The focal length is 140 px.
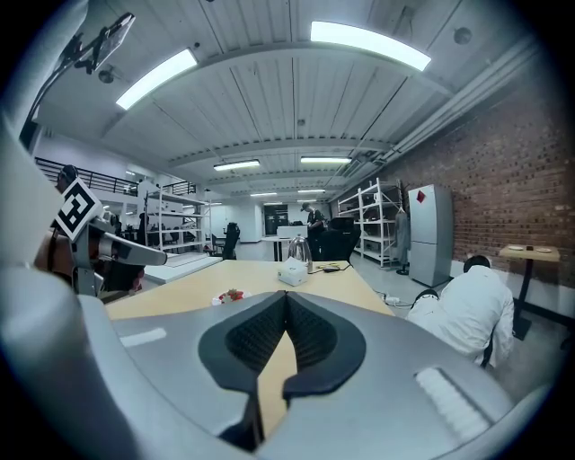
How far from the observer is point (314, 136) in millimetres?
2491

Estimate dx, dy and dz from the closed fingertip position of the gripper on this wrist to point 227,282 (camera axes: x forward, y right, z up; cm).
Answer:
(53.5, -30.9, -24.2)

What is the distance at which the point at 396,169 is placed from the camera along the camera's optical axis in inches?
101.28

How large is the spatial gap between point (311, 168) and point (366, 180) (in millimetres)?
1841

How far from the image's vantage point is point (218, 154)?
2.669 m

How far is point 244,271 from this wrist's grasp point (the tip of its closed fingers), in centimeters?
78.5

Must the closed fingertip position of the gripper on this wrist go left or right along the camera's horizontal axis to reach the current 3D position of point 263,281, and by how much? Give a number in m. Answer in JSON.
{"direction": "left", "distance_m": 0.120}

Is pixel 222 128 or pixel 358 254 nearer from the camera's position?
pixel 222 128

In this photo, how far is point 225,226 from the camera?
5.244 meters

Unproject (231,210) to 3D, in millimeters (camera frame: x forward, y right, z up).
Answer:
(5248, -2320, 619)

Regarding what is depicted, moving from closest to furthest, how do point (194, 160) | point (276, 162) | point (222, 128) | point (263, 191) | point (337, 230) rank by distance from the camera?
point (337, 230), point (222, 128), point (194, 160), point (276, 162), point (263, 191)

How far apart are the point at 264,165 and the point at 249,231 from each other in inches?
99.15

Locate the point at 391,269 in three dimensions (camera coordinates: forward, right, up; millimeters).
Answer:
(2418, 2186, -921)

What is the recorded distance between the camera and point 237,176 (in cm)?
448.3

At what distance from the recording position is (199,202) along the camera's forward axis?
142.36 inches

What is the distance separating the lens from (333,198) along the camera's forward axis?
16.279 feet

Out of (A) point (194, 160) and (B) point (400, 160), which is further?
(A) point (194, 160)

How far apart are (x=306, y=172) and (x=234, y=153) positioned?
8.180 feet

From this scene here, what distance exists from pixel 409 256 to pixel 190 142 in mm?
4882

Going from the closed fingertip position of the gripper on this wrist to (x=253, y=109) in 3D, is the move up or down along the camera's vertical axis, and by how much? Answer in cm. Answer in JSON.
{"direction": "up", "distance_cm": 187.9}

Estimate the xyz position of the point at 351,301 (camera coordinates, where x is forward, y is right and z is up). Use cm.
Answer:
(42.5, 22.6, -27.1)

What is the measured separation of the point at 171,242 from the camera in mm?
3243

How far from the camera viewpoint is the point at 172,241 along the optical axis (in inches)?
127.45

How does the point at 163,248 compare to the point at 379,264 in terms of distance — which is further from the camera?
the point at 379,264

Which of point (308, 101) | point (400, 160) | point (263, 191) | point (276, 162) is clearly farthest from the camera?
point (263, 191)

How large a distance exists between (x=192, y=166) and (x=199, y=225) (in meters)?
1.874

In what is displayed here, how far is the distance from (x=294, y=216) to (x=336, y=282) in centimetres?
463.8
